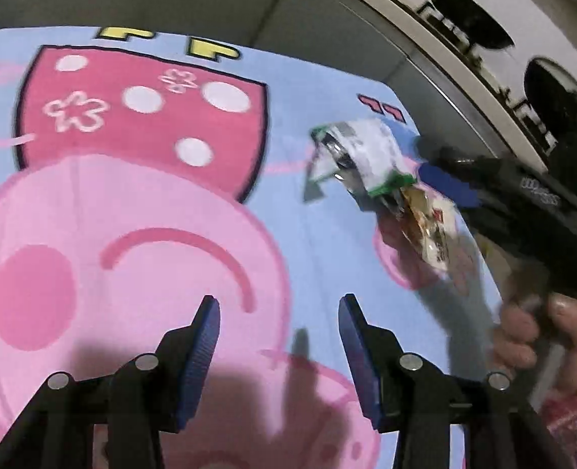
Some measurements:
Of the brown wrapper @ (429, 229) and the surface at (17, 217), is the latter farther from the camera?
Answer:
no
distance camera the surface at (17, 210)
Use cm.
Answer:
11.0
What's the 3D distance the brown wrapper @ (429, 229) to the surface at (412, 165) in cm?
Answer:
9.8
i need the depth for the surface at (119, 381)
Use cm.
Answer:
6.6
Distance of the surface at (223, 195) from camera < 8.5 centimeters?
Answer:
no
